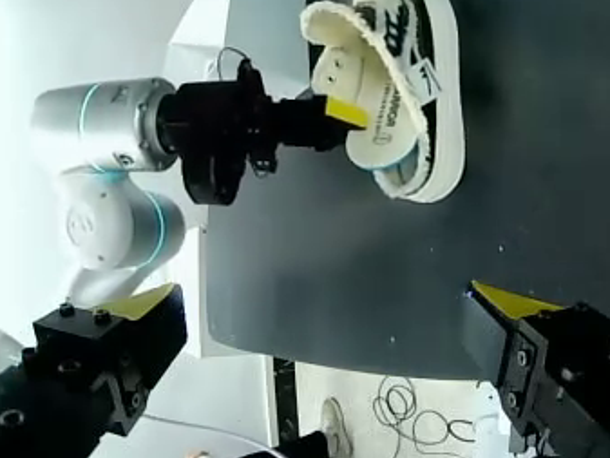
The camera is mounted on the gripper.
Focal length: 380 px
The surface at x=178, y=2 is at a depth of 64 inches.
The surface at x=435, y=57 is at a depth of 12 inches.
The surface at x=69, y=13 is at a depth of 52 inches.
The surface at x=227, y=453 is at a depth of 64 inches.
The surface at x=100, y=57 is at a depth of 56 inches.
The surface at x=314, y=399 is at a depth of 67 inches.
